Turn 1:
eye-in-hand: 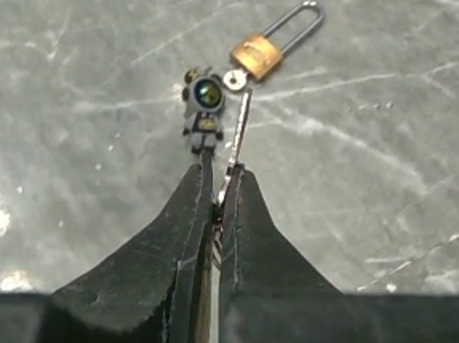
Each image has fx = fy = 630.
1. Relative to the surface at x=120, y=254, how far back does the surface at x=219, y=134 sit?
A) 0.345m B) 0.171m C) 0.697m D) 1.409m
A
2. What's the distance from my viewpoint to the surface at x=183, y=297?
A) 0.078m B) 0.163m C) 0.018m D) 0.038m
A
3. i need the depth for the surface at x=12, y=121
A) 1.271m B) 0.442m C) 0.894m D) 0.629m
B
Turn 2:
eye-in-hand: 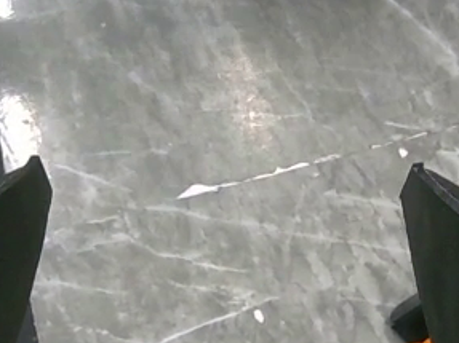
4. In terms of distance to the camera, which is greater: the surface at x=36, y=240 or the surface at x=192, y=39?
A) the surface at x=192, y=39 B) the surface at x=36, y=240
A
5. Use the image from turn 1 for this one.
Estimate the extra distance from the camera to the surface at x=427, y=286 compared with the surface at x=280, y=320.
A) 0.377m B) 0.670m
A
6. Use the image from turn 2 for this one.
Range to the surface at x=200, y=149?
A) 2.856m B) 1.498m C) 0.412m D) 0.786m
C
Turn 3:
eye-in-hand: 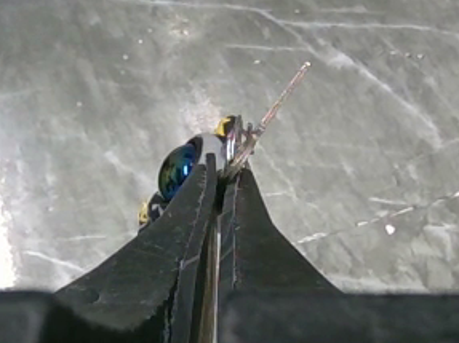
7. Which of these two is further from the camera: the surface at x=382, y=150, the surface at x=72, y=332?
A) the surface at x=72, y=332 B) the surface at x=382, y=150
B
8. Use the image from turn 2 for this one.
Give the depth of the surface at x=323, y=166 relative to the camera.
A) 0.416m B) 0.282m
A
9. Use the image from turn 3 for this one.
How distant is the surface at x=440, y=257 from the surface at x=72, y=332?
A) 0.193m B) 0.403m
B
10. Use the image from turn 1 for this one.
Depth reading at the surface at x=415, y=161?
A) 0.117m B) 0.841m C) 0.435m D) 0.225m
C
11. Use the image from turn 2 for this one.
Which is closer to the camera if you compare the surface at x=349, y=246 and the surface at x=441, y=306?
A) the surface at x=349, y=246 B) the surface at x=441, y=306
B
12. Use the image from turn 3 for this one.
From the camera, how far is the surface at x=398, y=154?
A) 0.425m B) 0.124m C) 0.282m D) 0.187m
A
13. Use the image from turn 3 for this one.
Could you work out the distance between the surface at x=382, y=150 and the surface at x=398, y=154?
0.011m
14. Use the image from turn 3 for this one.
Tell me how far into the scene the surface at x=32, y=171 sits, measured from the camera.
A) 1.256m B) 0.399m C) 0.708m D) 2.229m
B
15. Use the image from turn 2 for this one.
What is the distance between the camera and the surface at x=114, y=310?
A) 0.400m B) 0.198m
A
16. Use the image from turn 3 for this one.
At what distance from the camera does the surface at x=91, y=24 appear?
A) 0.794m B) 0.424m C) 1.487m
B
